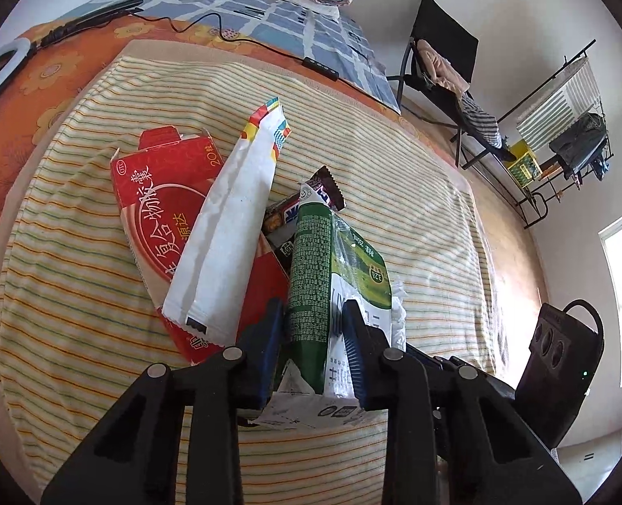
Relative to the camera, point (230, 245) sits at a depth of 12 cm.
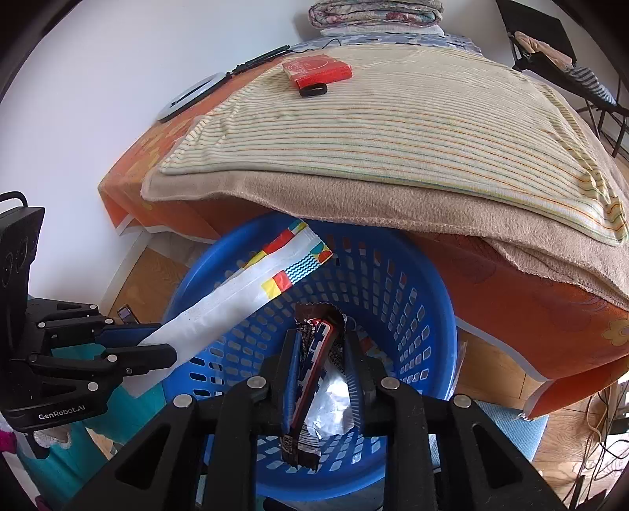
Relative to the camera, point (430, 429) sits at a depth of 6 cm.
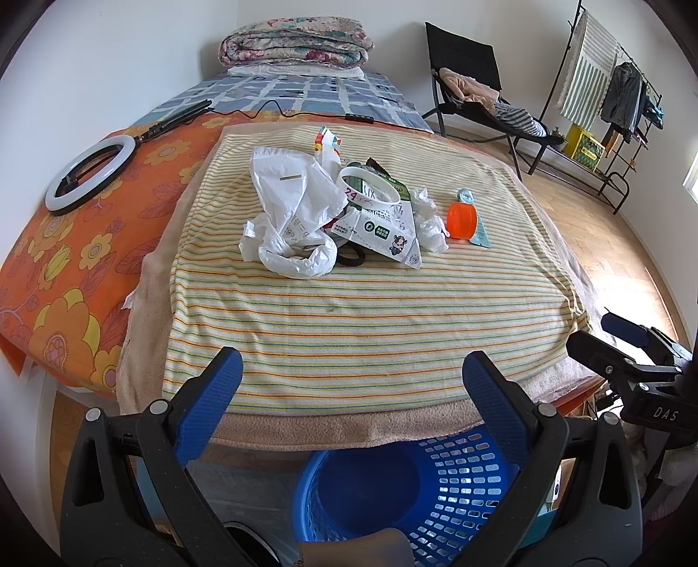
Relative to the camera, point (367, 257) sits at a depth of 28 cm.
